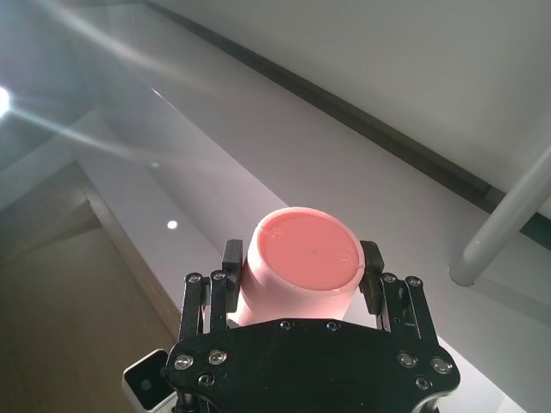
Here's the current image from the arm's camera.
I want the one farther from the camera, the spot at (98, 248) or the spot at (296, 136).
The spot at (98, 248).

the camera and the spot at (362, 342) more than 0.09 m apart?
Yes.

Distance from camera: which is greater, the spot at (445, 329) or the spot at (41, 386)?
The spot at (41, 386).

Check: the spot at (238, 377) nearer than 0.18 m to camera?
Yes.

